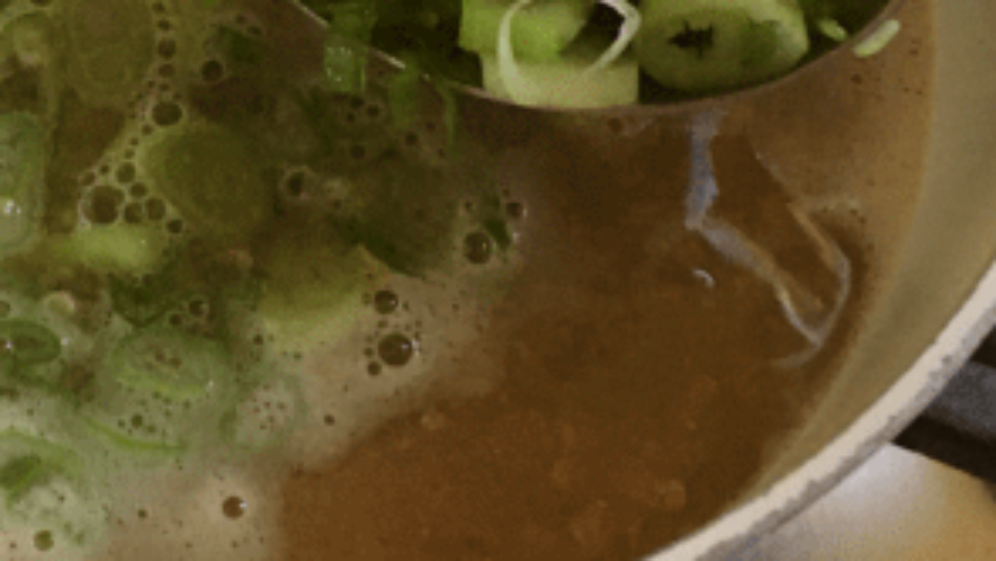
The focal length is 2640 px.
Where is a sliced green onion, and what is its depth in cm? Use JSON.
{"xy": [720, 32], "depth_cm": 25.6}
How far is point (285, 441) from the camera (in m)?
0.255
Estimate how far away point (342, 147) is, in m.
0.267
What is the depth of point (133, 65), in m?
0.271
